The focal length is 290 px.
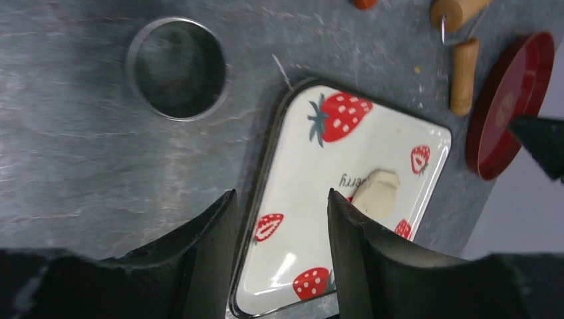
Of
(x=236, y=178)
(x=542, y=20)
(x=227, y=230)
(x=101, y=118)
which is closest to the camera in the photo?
(x=227, y=230)

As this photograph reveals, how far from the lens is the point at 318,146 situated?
30.6 cm

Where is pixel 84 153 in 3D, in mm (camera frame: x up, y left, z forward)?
(5, 131, 184)

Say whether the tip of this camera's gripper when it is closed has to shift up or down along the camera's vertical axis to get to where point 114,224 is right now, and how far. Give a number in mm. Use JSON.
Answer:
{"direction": "down", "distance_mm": 29}

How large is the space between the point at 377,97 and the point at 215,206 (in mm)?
278

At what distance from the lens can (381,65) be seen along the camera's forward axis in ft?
1.067

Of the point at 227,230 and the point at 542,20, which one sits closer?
the point at 227,230

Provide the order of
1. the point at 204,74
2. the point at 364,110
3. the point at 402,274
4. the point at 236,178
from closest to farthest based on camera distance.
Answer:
the point at 402,274 → the point at 204,74 → the point at 236,178 → the point at 364,110

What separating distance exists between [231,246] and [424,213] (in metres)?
0.505

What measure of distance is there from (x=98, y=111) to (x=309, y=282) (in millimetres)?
313

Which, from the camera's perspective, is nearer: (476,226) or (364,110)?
(364,110)

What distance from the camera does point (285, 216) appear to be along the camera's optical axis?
1.021 feet

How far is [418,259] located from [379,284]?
0.010 m

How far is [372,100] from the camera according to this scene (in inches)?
13.05

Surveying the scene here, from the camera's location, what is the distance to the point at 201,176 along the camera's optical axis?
0.240 metres

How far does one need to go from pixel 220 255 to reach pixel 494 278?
85 millimetres

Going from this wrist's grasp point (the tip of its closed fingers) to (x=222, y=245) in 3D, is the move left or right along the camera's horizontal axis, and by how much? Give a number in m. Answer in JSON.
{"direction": "left", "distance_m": 0.021}

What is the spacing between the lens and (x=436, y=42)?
1.229ft

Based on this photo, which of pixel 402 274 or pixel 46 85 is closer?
pixel 402 274

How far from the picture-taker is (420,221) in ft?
1.668

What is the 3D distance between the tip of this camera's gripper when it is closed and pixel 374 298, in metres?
0.085

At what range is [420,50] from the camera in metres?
0.360

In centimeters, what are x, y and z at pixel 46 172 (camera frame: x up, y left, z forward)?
(-0.7, 14.9, 17.6)

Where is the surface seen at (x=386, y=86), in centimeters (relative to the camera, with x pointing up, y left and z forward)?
(8.9, -11.9, 34.3)

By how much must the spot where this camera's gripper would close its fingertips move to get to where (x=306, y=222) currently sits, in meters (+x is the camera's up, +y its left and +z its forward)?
(-0.053, -0.025, 0.185)

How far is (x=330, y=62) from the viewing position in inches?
11.03

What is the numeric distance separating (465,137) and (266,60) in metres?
0.458
